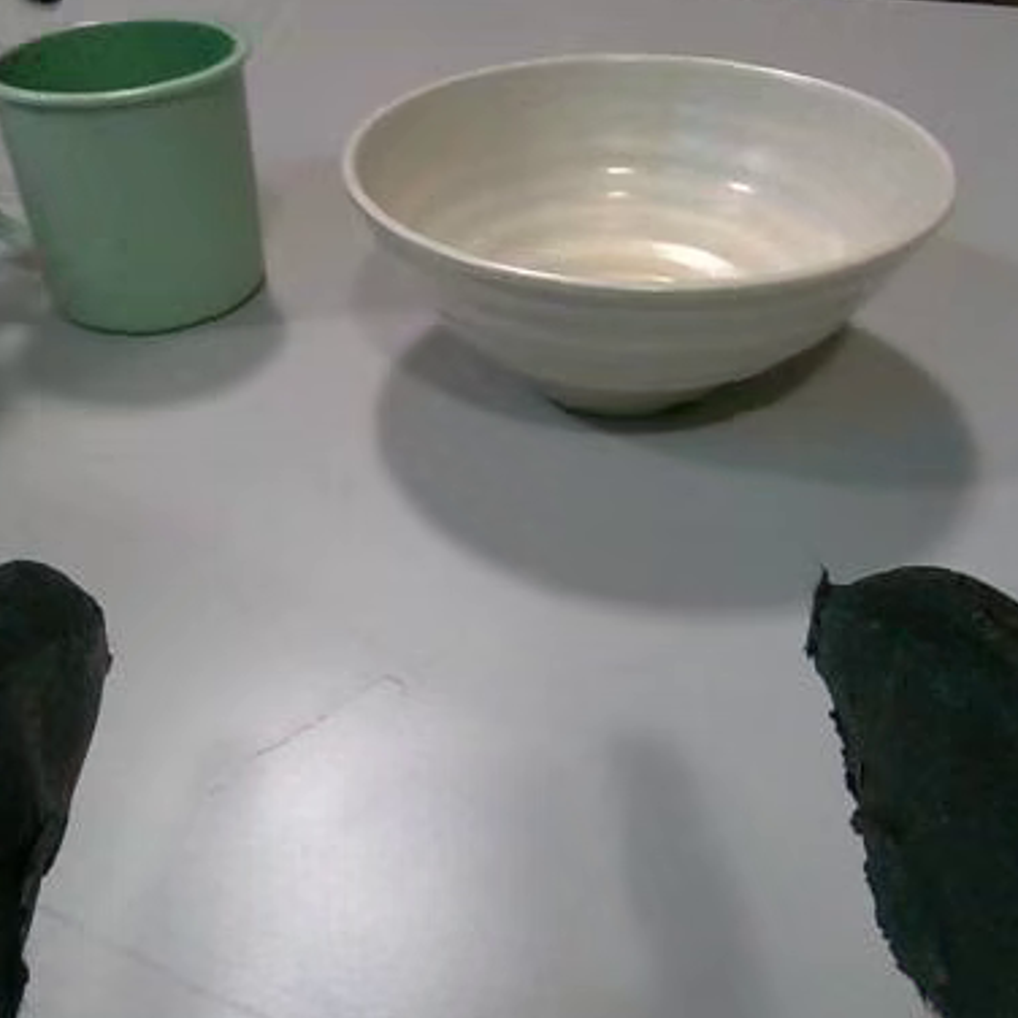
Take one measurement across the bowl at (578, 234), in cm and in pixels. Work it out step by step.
Real size ≈ 13.4 cm
Endpoints: (377, 234), (930, 234)
Size in pixels = 930 - 377 = 553 px
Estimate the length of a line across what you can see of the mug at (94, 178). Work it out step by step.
Real size ≈ 10.7 cm
Endpoints: (81, 24), (107, 332)
Size in pixels = √((107 - 81)² + (332 - 24)²) = 309 px
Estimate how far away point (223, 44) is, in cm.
35.6
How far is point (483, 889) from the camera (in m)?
0.207
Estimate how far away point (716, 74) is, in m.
0.344
